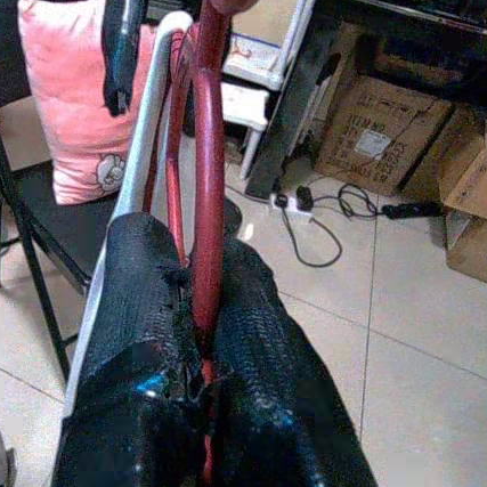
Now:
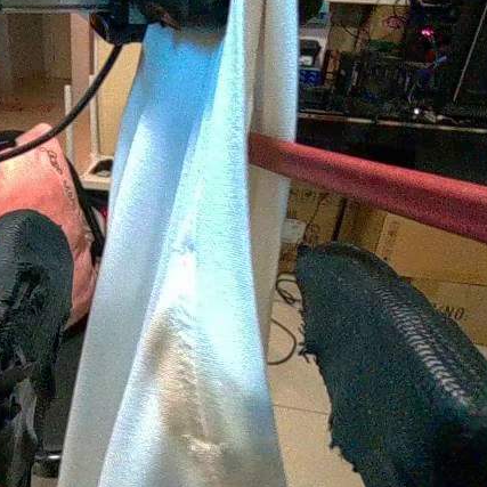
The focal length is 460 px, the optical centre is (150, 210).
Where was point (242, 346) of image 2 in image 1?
moved
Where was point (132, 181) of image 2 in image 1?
moved
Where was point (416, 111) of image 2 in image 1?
out of view
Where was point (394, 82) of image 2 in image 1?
out of view
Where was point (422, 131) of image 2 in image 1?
out of view
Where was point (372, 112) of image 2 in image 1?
out of view
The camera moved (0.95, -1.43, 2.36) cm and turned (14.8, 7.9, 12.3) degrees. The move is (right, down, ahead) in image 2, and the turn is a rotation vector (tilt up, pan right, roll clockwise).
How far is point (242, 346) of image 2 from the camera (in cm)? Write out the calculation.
Same point in image 1: it moved, so can't triangulate
Depth ≈ 10.3 cm
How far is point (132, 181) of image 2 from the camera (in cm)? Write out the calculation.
Same point in image 1: it moved, so can't triangulate
Depth ≈ 19.2 cm
